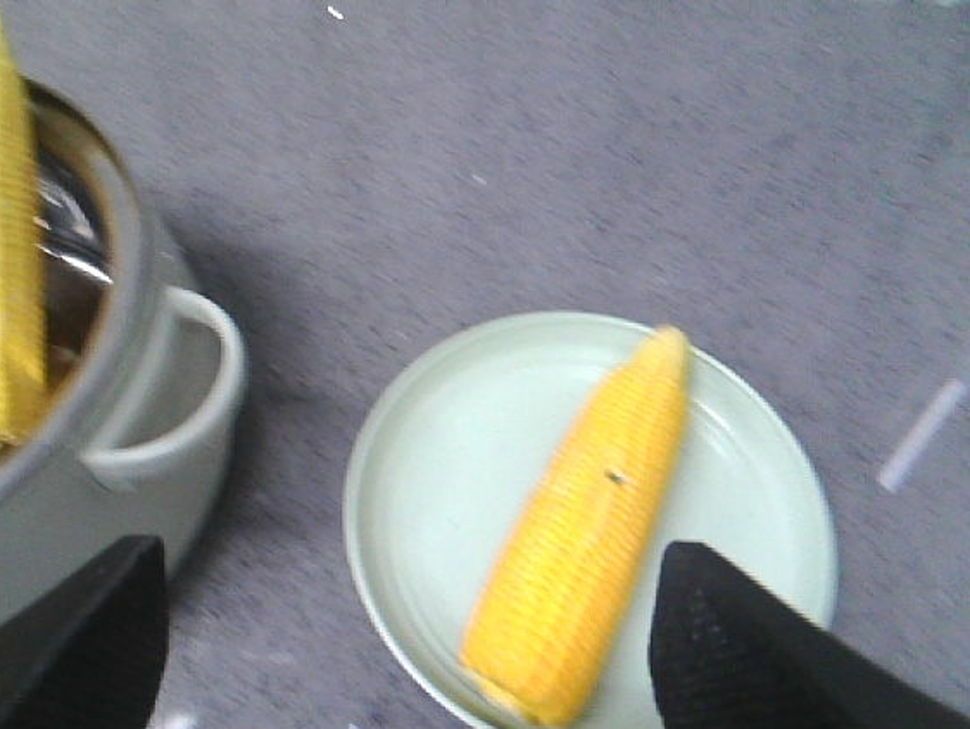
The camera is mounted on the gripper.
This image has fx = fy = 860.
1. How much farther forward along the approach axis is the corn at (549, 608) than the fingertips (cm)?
16.1 centimetres forward.
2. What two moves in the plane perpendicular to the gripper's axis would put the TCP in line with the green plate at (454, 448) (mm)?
It's 20 millimetres right and 97 millimetres down.
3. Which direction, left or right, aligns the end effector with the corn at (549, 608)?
It's right for the corn at (549, 608).
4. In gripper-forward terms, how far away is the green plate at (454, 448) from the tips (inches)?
10.1 inches in the pointing direction.
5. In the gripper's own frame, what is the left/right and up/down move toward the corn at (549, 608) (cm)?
The gripper should go 5.0 centimetres right and 11.7 centimetres down.
